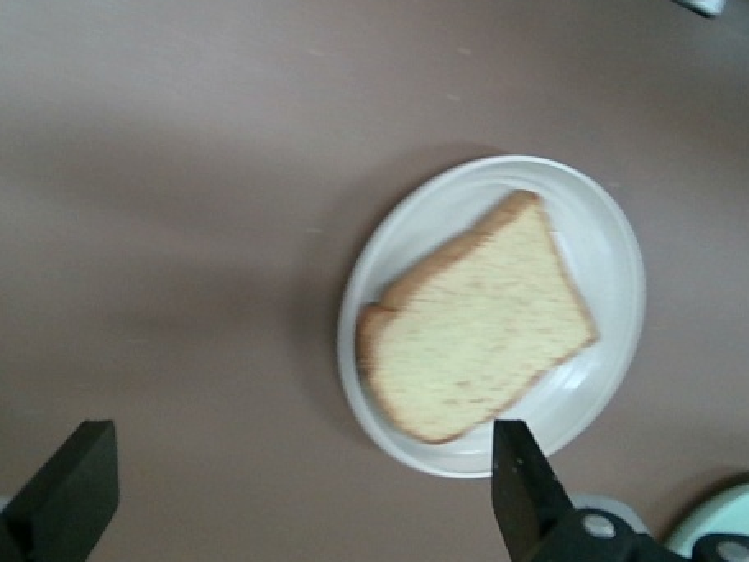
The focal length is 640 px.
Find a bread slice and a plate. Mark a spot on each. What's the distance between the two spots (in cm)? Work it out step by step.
Bread slice: at (490, 313), depth: about 37.1 cm
Plate: at (445, 206), depth: about 36.8 cm
Offset in the image plane: about 6.8 cm
Depth offset = 37.1 - 36.8 = 0.3 cm
Total distance = sqrt(offset in the image plane^2 + depth offset^2) = sqrt(6.8^2 + 0.3^2) = 6.8 cm
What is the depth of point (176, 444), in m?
0.354
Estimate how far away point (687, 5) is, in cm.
40.7
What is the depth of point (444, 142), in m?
0.373
